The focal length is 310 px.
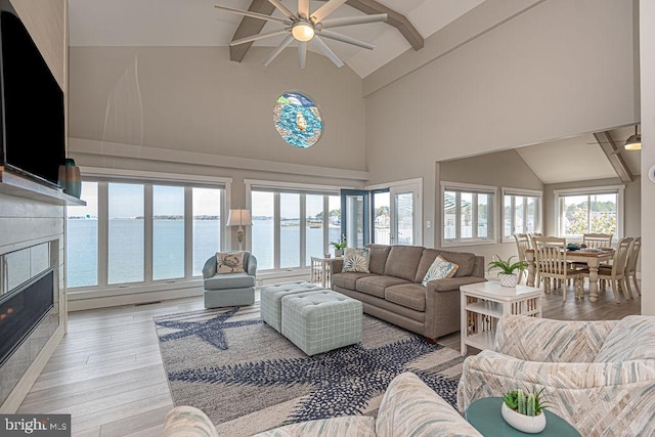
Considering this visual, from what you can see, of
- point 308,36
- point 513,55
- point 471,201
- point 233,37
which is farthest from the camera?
point 471,201

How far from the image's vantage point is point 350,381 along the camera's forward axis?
2.50 meters

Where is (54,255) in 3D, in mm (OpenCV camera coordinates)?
(-2813, 380, 3230)

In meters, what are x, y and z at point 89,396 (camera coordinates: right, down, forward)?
(-1.77, 1.33, 2.33)

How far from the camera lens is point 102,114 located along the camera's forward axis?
470 centimetres

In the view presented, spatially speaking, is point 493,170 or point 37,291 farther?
point 493,170

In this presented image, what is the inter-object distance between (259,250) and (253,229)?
0.42 meters

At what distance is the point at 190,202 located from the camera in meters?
5.47

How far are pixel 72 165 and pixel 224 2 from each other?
10.5ft

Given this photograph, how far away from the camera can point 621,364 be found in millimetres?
1207

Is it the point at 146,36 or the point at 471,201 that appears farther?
the point at 471,201

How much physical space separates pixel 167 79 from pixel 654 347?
6.25m

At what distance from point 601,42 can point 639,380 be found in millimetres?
4054

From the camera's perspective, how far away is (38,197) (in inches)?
90.3

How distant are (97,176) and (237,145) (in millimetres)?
2231

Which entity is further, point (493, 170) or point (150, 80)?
point (493, 170)

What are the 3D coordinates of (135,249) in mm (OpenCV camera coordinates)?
(-3092, 495, 5047)

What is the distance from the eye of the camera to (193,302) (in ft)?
16.4

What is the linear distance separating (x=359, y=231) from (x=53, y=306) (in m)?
5.30

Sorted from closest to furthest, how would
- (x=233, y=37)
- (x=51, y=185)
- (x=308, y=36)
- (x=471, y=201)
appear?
(x=51, y=185) → (x=308, y=36) → (x=233, y=37) → (x=471, y=201)

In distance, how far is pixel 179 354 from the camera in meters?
3.00

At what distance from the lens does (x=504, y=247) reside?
7.27 meters

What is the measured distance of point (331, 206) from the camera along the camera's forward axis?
23.0 ft
